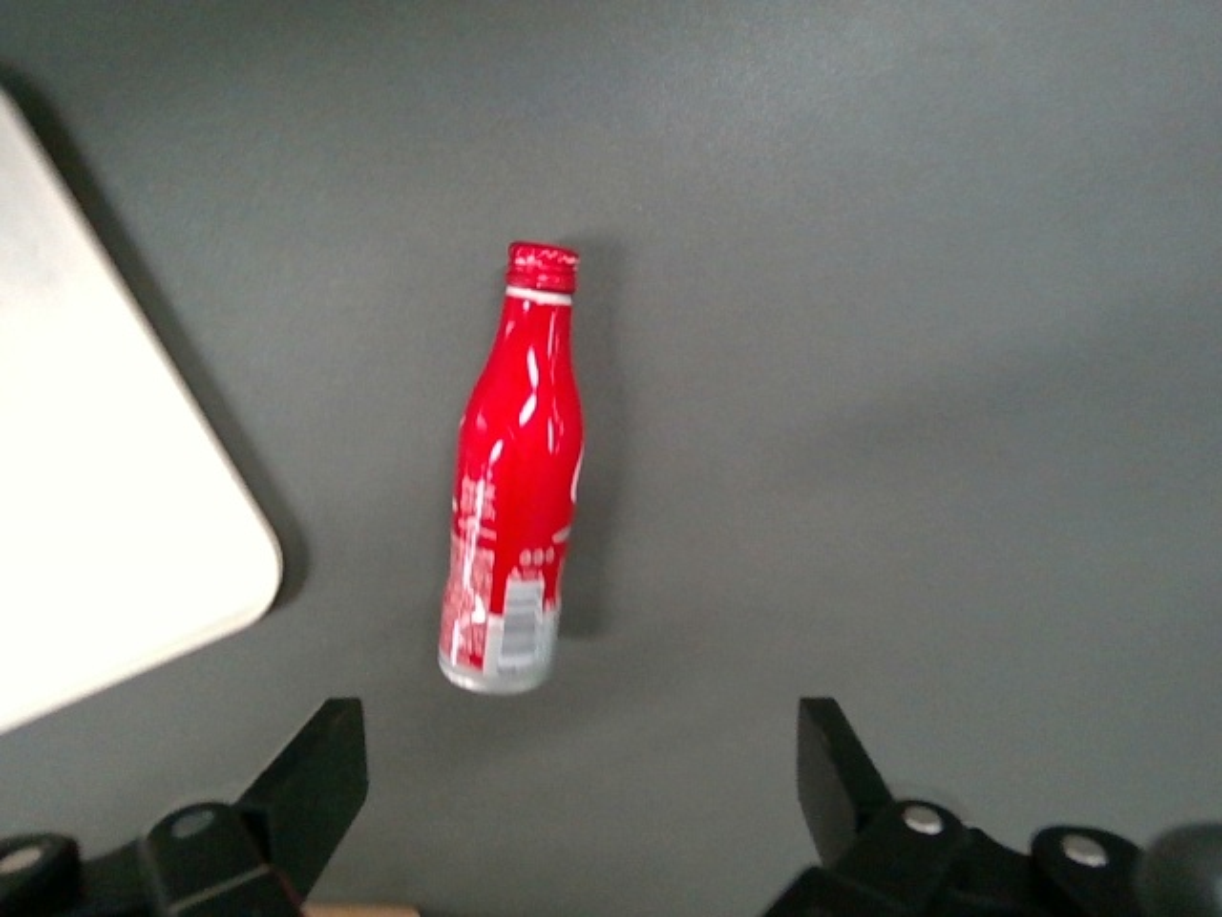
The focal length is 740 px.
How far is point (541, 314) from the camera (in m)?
0.280
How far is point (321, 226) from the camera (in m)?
0.311
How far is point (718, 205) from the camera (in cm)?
31.0
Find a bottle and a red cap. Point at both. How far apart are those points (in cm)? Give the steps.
Bottle: at (520, 430), depth ~ 28.4 cm
Red cap: at (541, 266), depth ~ 27.5 cm
Difference in the image plane ~ 6.2 cm
Depth difference = 28.4 - 27.5 = 0.9 cm
Total distance = sqrt(difference in the image plane**2 + depth difference**2) = sqrt(6.2**2 + 0.9**2) = 6.3 cm
